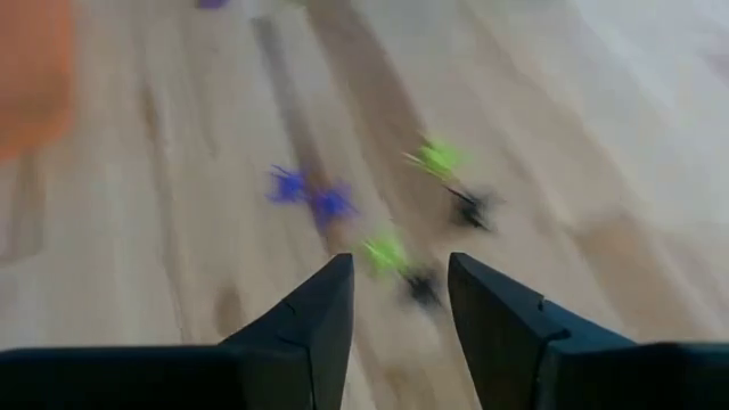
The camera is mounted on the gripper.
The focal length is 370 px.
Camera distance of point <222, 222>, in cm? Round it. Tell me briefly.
From the viewpoint of this photo, point <222, 222> is 24 centimetres away.
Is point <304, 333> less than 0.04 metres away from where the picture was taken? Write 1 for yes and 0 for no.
0
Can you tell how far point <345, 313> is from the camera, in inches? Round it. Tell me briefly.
From where the picture was taken, point <345, 313> is about 3 inches away.
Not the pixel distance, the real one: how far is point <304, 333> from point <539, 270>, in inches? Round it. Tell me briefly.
From point <304, 333> to point <539, 270> it is 7 inches.
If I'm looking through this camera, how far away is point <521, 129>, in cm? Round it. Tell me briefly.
From the viewpoint of this photo, point <521, 129> is 23 centimetres away.
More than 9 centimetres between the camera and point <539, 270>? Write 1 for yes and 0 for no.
1
